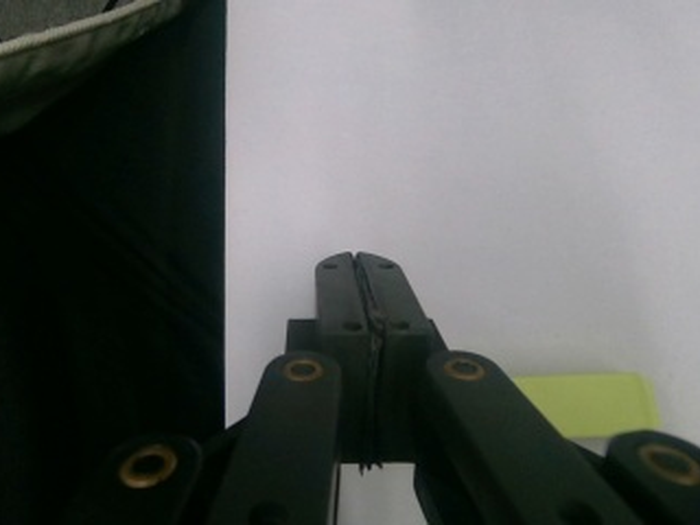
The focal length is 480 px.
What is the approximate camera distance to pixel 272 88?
13.8 centimetres

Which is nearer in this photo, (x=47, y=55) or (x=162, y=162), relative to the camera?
(x=47, y=55)

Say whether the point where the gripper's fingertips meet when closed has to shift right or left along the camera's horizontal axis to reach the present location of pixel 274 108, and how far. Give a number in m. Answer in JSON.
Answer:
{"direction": "left", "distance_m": 0.022}

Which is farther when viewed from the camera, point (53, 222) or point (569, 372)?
point (53, 222)

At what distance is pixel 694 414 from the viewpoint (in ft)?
0.371

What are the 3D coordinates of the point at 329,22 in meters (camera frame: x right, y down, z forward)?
(-0.007, -0.073, 0.144)

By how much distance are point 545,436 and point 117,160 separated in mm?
212

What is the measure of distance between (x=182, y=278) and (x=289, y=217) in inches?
3.84

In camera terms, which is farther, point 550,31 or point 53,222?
point 53,222

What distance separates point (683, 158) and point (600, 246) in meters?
0.034

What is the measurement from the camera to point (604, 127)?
0.133 metres

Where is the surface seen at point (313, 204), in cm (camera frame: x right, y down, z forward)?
(-1.0, -1.6, 12.7)

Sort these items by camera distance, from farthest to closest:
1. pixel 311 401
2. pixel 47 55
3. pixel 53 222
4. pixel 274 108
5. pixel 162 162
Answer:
pixel 162 162 → pixel 53 222 → pixel 47 55 → pixel 274 108 → pixel 311 401

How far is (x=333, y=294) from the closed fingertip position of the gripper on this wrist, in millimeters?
28

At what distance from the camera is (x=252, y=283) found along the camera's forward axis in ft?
0.398

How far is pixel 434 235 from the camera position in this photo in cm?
12.5

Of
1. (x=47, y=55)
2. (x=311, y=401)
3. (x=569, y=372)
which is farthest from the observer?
(x=47, y=55)

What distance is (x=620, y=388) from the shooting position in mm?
113

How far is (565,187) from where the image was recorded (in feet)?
0.422

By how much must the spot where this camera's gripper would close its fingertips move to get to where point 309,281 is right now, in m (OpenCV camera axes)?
(-0.010, -0.002, 0.009)

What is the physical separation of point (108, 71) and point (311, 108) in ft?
0.462

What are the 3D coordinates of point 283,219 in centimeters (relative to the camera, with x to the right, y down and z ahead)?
(-1.8, -1.1, 12.6)

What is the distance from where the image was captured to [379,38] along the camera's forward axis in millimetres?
142

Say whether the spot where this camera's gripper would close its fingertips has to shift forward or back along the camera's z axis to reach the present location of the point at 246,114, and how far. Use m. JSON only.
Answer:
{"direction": "forward", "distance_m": 0.023}

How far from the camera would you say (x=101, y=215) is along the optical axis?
0.664 feet

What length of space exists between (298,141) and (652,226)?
9.4cm

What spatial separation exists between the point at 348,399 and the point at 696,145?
4.71 inches
